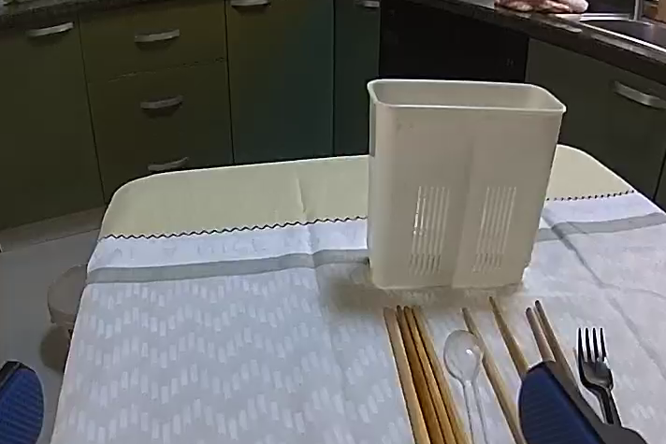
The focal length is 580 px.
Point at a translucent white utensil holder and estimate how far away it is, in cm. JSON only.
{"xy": [463, 155], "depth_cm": 39.7}
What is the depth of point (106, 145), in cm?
182.0
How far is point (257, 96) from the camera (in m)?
1.972
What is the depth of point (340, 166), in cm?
67.0
